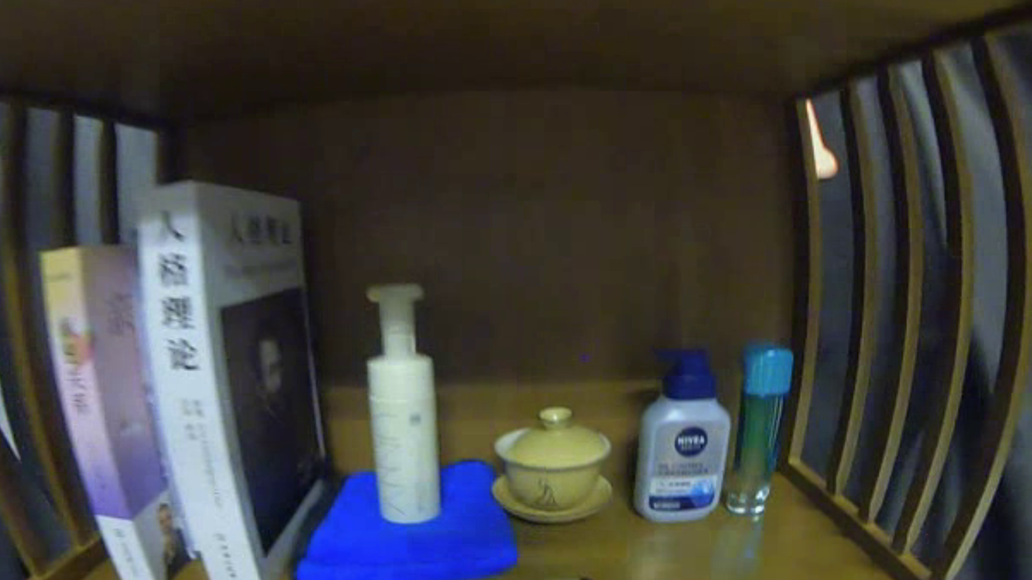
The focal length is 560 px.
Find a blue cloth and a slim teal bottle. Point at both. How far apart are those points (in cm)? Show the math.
Blue cloth: pixel (370, 551), depth ~ 31.6 cm
Slim teal bottle: pixel (766, 362), depth ~ 32.7 cm
Offset in the image plane ~ 28.5 cm
Depth offset = 32.7 - 31.6 = 1.1 cm
Total distance = sqrt(offset in the image plane**2 + depth offset**2) = sqrt(28.5**2 + 1.1**2) = 28.5 cm
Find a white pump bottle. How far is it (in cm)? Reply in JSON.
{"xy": [400, 371], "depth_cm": 34.5}
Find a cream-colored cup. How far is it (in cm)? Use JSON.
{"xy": [552, 457], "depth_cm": 35.7}
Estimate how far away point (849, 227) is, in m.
0.318
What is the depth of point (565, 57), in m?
0.311
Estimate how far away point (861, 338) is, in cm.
30.0
